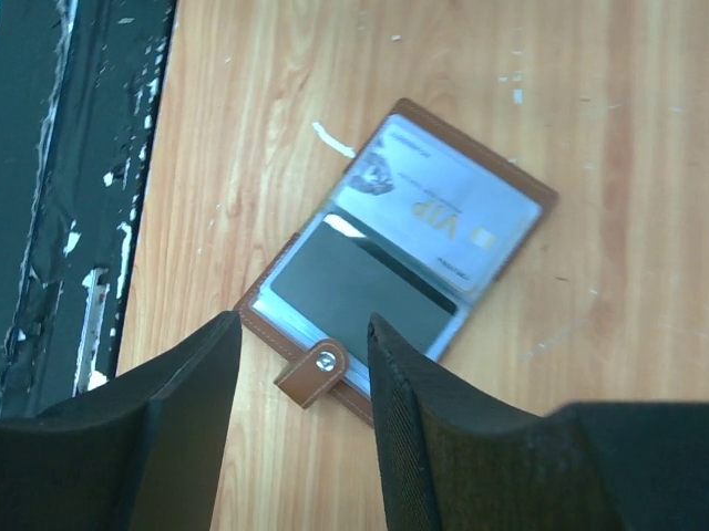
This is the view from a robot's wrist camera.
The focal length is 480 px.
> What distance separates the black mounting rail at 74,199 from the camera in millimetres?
278 millimetres.
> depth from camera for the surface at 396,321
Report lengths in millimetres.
249 millimetres.
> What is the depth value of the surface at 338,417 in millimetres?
258 millimetres.
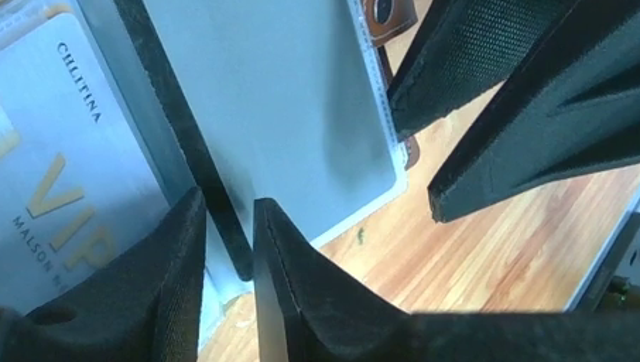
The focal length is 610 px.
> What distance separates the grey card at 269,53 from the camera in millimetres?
145 millimetres.
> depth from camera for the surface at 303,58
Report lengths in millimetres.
151 millimetres.
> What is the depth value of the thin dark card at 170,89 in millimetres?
134 millimetres.
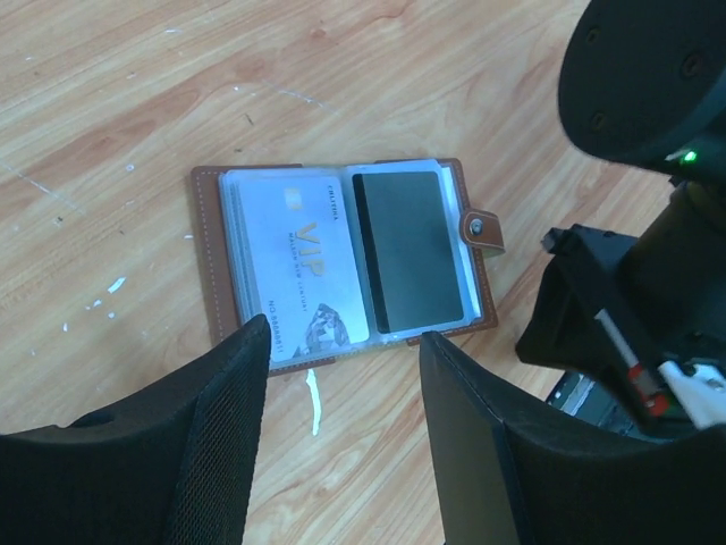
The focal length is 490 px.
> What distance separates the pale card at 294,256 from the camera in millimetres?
235 millimetres.
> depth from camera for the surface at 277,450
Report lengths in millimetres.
231 millimetres.
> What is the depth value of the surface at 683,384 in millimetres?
176 millimetres.
